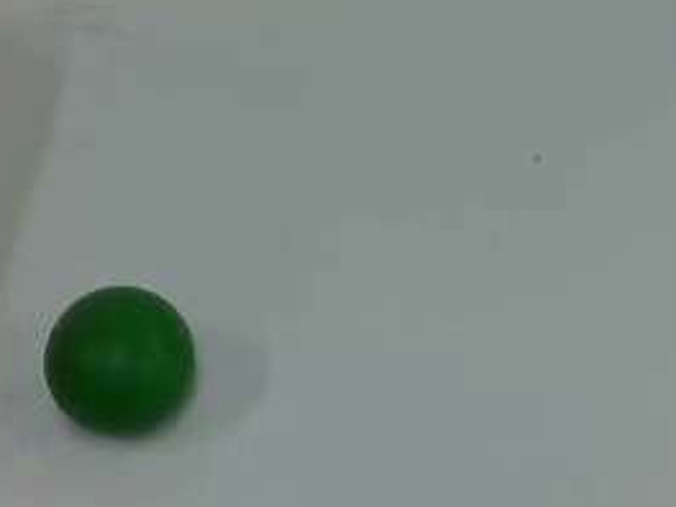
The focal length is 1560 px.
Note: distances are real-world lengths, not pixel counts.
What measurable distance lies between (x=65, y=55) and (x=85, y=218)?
87 mm

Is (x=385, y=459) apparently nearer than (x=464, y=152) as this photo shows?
Yes

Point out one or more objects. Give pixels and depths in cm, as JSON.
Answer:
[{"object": "green ball", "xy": [124, 362], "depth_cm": 45.2}]

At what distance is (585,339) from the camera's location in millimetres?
499

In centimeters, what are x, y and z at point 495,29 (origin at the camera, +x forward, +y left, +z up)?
(60.6, -6.1, 8.7)

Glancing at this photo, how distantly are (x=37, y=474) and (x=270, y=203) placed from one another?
0.430 feet

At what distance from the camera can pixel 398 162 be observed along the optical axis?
0.556 m

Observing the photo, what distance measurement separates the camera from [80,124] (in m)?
0.571

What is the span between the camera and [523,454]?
469mm

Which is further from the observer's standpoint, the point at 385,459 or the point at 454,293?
the point at 454,293

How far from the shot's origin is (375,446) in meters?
0.471

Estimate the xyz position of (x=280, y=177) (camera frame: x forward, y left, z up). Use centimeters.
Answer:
(55.1, 2.0, 2.7)

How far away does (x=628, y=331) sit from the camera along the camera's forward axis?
0.502 meters

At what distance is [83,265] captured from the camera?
1.717 feet

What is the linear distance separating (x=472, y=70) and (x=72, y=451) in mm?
218

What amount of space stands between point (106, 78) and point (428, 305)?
163 mm

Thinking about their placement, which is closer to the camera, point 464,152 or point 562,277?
point 562,277

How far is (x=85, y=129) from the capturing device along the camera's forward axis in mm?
569
